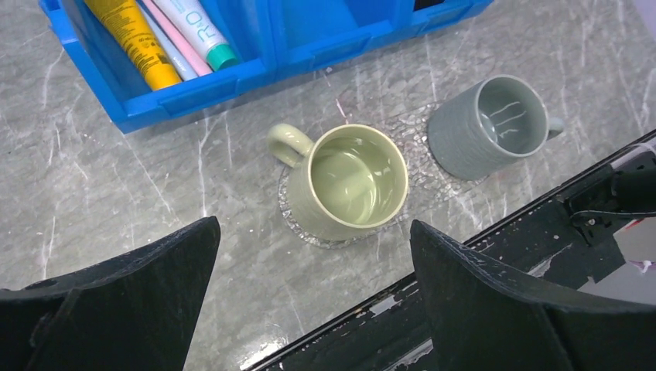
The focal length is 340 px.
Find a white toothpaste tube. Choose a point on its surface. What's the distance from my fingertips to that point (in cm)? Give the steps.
Where the fingertips would meet: pixel (313, 226), depth: about 14.9 cm
White toothpaste tube: pixel (193, 23), depth: about 33.5 cm
Forward = object depth - fingertip depth = 33.5 - 14.9 = 18.6 cm
Right of the fingertips: about -12.9 cm
Down from the fingertips: about -18.3 cm
Distance = sqrt(forward^2 + right^2 + down^2) = sqrt(18.6^2 + (-12.9)^2 + (-18.3)^2) = 29.1 cm
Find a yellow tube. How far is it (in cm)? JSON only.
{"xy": [131, 35], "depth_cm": 31.9}
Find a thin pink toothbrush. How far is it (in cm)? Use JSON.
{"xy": [175, 39], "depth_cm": 34.5}
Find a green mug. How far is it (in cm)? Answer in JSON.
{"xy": [352, 182], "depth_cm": 37.0}
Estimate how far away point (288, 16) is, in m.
0.40
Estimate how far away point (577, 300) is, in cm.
6.3
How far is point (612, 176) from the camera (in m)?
0.46
